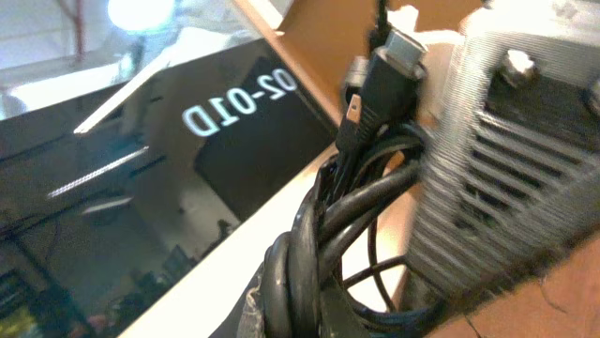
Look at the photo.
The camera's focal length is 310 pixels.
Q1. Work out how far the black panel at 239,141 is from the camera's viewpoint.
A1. 79.9cm

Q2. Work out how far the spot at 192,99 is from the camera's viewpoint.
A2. 77.3cm

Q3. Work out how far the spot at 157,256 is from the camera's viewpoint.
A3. 58.5cm

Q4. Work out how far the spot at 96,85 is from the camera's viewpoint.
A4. 65.4cm

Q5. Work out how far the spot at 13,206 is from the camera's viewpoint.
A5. 50.3cm

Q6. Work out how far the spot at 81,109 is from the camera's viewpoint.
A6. 61.8cm

